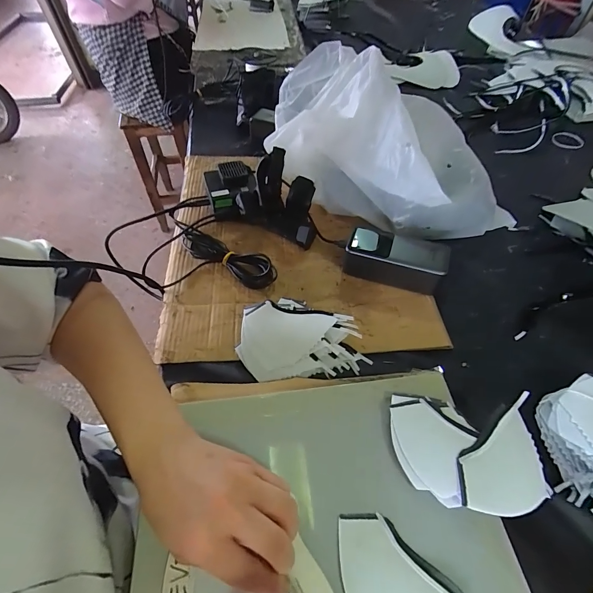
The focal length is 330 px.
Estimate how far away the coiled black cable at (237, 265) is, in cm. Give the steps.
Edge pixels: (183, 243), (276, 278)
Actual span ≈ 13.9 cm
Span in the image = √((276 - 183)² + (278 - 243)²) = 99 px
Distance = focal length × actual span / span in the image = 330 × 13.9 / 99 = 46.3 cm
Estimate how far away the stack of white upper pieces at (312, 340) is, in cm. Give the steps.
Edge pixels: (237, 345), (361, 337)
Actual span ≈ 13.9 cm
Span in the image = √((361 - 237)² + (345 - 337)²) = 124 px
Distance = focal length × actual span / span in the image = 330 × 13.9 / 124 = 37.0 cm
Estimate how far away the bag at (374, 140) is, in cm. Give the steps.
Edge pixels: (317, 45), (513, 227)
Actual span ≈ 38.8 cm
Span in the image = √((513 - 317)² + (227 - 45)²) = 267 px
Distance = focal length × actual span / span in the image = 330 × 38.8 / 267 = 48.0 cm
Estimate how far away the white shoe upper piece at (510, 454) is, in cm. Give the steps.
Edge pixels: (508, 409), (532, 511)
Actual span ≈ 9.0 cm
Span in the image = √((532 - 508)² + (511 - 409)²) = 105 px
Distance = focal length × actual span / span in the image = 330 × 9.0 / 105 = 28.3 cm
